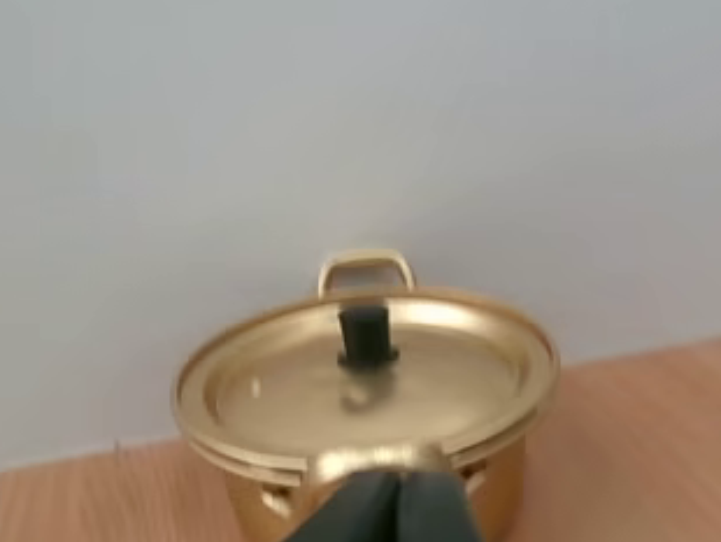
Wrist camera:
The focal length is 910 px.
How far is it from the spot at (305,468) over to the spot at (561,443)? Report lengths in metres. Reply in plain English.
=> Taking depth into account, the spot at (305,468) and the spot at (561,443) are 0.192 m apart.
The spot at (691,136) further away than the spot at (305,468)? Answer yes or no.
=> Yes
Between the spot at (110,512) and the spot at (691,136), what's the distance? Report lengths in metres. Reply in plain English.
=> The 3D distance between the spot at (110,512) and the spot at (691,136) comes to 0.376 m.
Let me know the depth of the spot at (519,226). Report lengths in metres. Reply in plain English.
=> From the lens, the spot at (519,226) is about 0.515 m away.
Guess how far the spot at (110,512) is from the lens. Report lengths in metres. Reply in plain English.
=> From the lens, the spot at (110,512) is about 0.455 m away.
The spot at (519,226) and the spot at (305,77): distance? Report lengths in metres. Reply in plain English.
=> The spot at (519,226) and the spot at (305,77) are 0.147 m apart.
